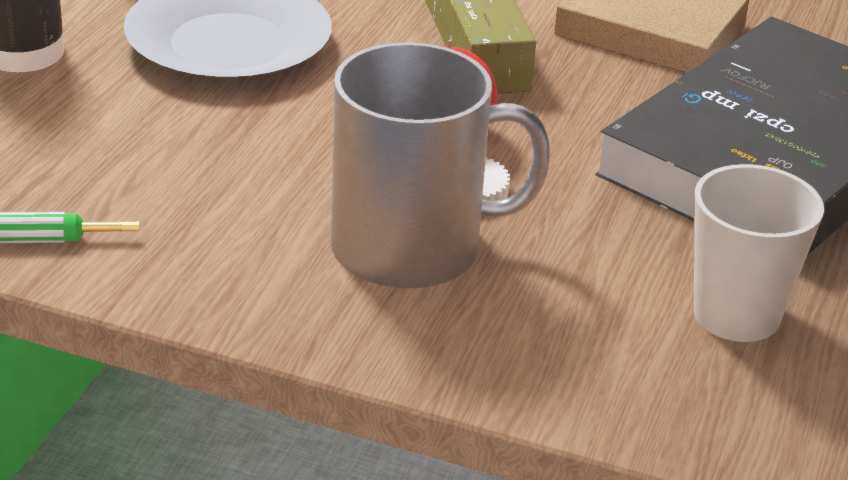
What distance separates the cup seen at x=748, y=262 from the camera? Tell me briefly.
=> 36.2 inches or so.
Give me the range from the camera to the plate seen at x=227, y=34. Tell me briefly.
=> Close to 47.3 inches.
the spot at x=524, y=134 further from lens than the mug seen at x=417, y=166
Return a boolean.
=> true
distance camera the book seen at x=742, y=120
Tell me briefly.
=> Maybe 42.8 inches.
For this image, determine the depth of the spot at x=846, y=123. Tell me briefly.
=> Around 42.9 inches.
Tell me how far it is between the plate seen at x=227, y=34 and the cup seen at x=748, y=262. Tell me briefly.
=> 17.5 inches or so.
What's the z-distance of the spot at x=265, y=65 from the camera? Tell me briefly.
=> Approximately 45.5 inches.
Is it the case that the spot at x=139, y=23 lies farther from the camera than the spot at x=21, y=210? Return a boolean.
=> true
